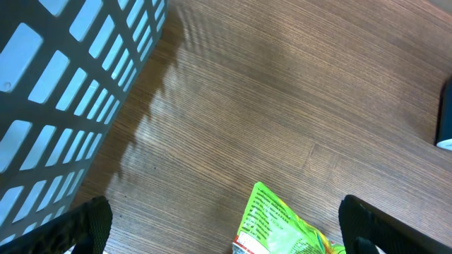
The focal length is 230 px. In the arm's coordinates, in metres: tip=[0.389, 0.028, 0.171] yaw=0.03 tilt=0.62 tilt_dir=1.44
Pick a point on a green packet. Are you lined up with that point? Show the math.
Green packet: pixel (273, 232)
Going straight down, the gripper lands at: (207, 179)
Offset right in the image ≈ 0.072 m
Offset up in the image ≈ -0.054 m
Image right, in the arm's axes = (cos(yaw), sin(yaw)) = (cos(0.03), sin(0.03)) = (1.000, 0.030)
Image up, in the arm's axes = (-sin(yaw), cos(yaw)) = (-0.030, 1.000)
Move = offset right × image right + offset up × image up = 0.072 × (1.000, 0.030) + (-0.054) × (-0.030, 1.000) = (0.074, -0.052) m
Target = tip + move = (0.389, 0.028) + (0.074, -0.052) = (0.463, -0.024) m
Distance to move = √(0.074² + (-0.052)²) = 0.090 m
Lined up (within 0.02 m)? 0.090 ≥ 0.02, so no
